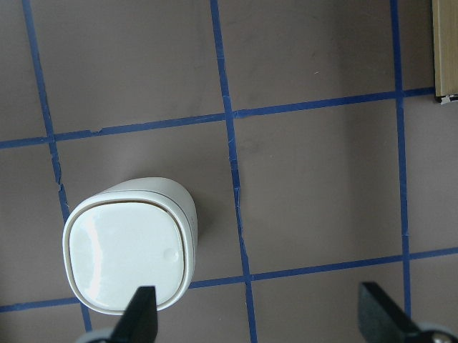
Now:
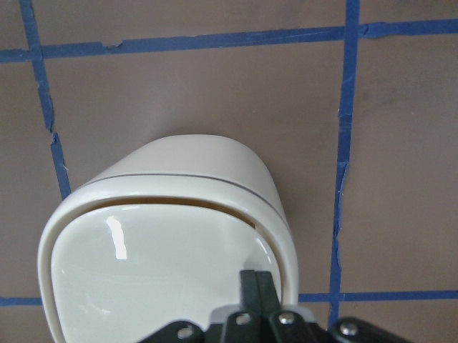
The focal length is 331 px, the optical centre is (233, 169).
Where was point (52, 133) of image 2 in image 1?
[59, 184]
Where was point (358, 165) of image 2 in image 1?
[245, 188]
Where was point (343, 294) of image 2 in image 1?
[252, 275]
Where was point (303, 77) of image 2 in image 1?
[206, 141]
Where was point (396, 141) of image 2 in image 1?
[265, 173]
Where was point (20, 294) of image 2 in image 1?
[33, 299]
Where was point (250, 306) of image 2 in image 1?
on the gripper
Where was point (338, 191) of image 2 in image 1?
[236, 205]
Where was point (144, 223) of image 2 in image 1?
[114, 213]
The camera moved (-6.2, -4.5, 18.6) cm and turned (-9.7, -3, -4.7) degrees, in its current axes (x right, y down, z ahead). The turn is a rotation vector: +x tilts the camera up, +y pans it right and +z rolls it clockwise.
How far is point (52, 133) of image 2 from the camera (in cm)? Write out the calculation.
In image 1: (59, 184)
Lens distortion: small
With the camera's turn undone = (59, 184) rotated by (9.7, 3, 4.7) degrees = (81, 115)
Parallax in x = 81 − 52 = 29 px
Pixels from centre = 81 − 233 = -152 px
Depth = (focal length × move right − pixels from centre × move ahead) / parallax = (331 × (-6.2) − (-152) × 18.6) / 29 = (-2052.2 − (-2827.2)) / 29 = 775 / 29 = 26.7 cm
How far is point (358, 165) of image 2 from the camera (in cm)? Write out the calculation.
In image 1: (245, 188)
Lens distortion: small
With the camera's turn undone = (245, 188) rotated by (9.7, 3, 4.7) degrees = (263, 133)
Parallax in x = 263 − 358 = -95 px
Pixels from centre = 263 − 233 = 30 px
Depth = (focal length × move right − pixels from centre × move ahead) / parallax = (331 × (-6.2) − 30 × 18.6) / (-95) = (-2052.2 − 558) / (-95) = -2610.2 / (-95) = 27.5 cm
